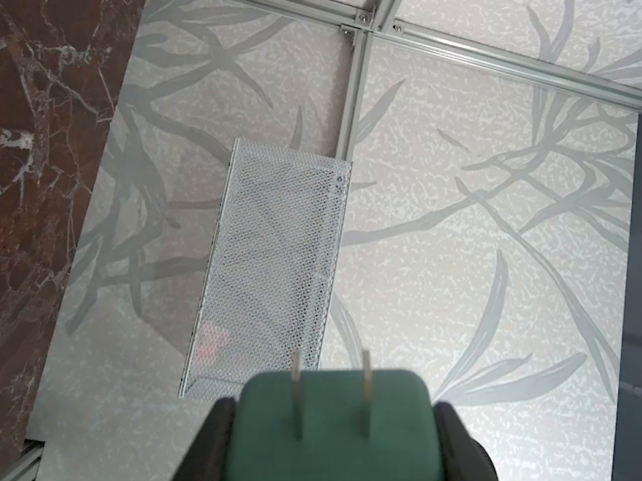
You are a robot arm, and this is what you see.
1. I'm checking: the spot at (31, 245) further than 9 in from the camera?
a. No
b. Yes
b
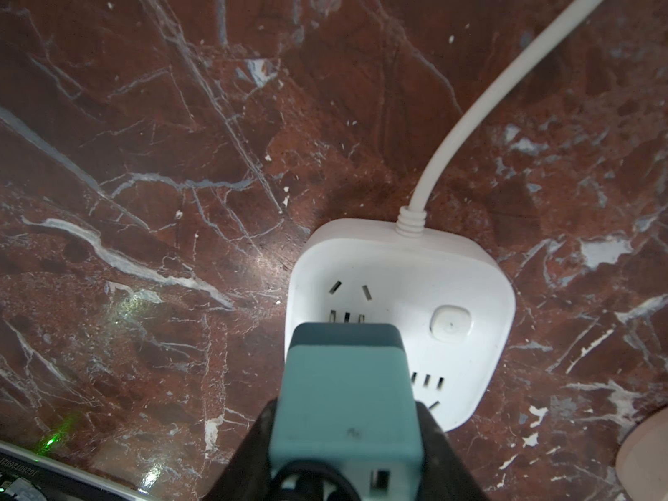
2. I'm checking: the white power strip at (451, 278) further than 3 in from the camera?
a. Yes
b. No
a
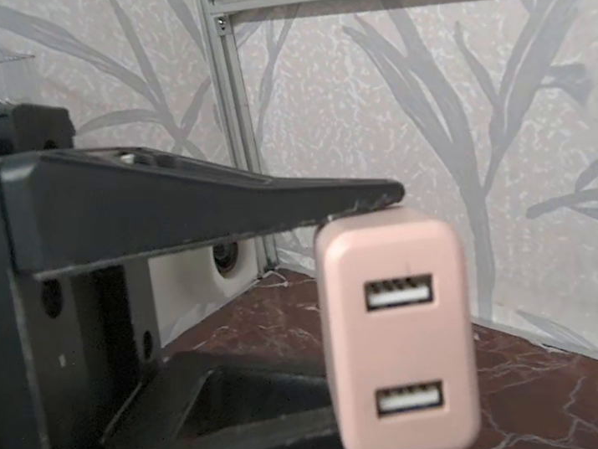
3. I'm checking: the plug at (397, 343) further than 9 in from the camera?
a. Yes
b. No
b
